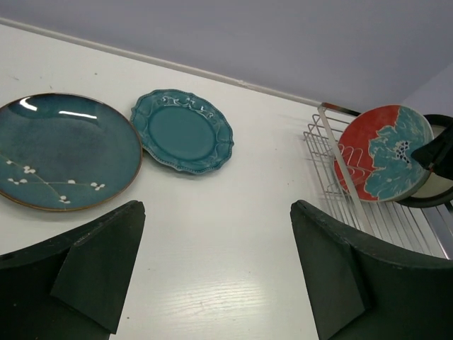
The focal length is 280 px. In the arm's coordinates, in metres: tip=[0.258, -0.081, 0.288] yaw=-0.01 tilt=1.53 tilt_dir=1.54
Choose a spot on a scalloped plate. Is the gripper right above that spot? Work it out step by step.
Scalloped plate: at (185, 132)
Going straight down, the gripper lands at: (138, 305)
Error right in the picture ≈ 0.030 m
Error up in the picture ≈ 0.312 m
Picture right, in the arm's axes = (cos(yaw), sin(yaw)) = (cos(-0.01), sin(-0.01)) = (1.000, -0.010)
Picture up, in the arm's axes = (-sin(yaw), cos(yaw)) = (0.010, 1.000)
Move = error right × picture right + error up × picture up = 0.030 × (1.000, -0.010) + 0.312 × (0.010, 1.000) = (0.033, 0.312) m
Target = tip + move = (0.258, -0.081) + (0.033, 0.312) = (0.291, 0.231) m
Length of the move = √(0.033² + 0.312²) = 0.314 m
Lined up (within 0.02 m)? 0.314 ≥ 0.02, so no
